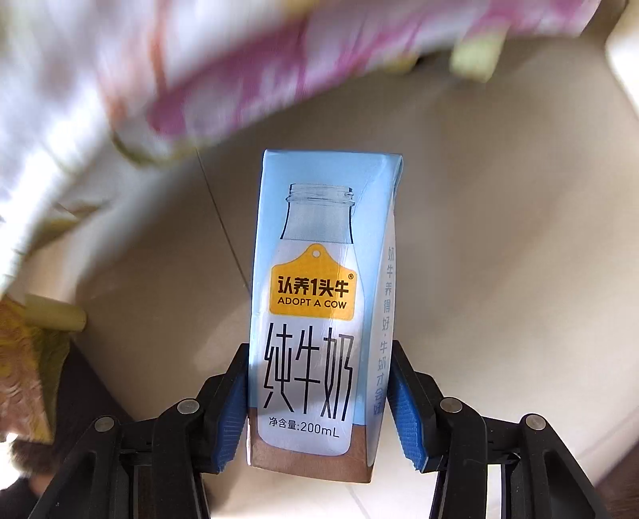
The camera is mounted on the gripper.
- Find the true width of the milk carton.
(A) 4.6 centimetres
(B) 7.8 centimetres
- A
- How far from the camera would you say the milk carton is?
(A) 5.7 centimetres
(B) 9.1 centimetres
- B
